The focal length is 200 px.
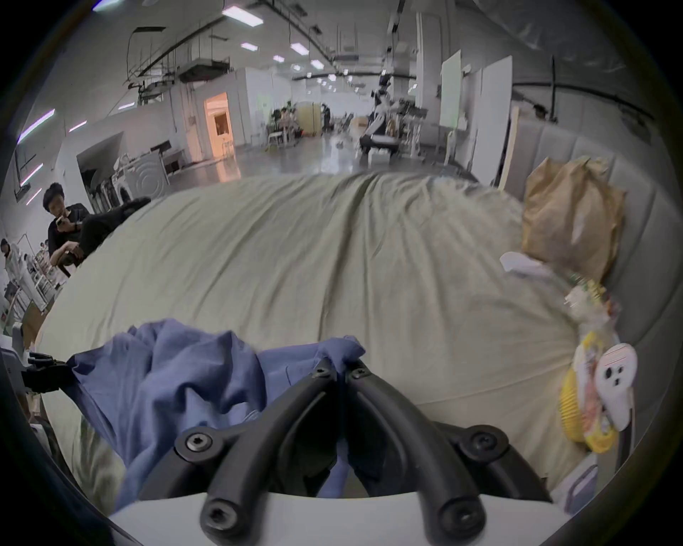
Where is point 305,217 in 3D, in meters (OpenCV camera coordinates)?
(-0.088, -0.133, 0.465)

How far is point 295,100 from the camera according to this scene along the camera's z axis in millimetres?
4735

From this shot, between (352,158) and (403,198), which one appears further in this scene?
(352,158)

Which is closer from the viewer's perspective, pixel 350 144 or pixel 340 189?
pixel 340 189

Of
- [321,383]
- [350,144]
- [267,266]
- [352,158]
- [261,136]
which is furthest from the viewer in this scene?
[261,136]

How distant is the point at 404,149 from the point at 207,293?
4.420 meters

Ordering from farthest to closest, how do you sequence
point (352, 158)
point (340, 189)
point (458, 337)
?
point (352, 158)
point (340, 189)
point (458, 337)

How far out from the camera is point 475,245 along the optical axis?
14.54 inches

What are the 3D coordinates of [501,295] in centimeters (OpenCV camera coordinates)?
(26.9, 3.8, 27.1)

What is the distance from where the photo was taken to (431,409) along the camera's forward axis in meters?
0.170

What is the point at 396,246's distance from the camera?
1.218 ft

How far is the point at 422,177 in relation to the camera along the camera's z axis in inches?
27.85

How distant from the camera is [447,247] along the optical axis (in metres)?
0.366

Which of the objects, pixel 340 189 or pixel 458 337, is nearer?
pixel 458 337

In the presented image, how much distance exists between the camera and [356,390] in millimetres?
77

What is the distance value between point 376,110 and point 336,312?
397.0cm

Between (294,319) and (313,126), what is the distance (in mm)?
7072

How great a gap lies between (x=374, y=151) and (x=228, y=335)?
11.000 feet

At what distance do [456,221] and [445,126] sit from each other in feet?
11.501

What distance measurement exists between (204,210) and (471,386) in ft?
2.641

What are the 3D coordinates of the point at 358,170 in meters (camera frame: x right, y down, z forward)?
(0.234, -1.468, 2.638)

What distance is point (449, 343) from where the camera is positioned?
0.225 m

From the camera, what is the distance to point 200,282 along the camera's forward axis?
1.027 ft
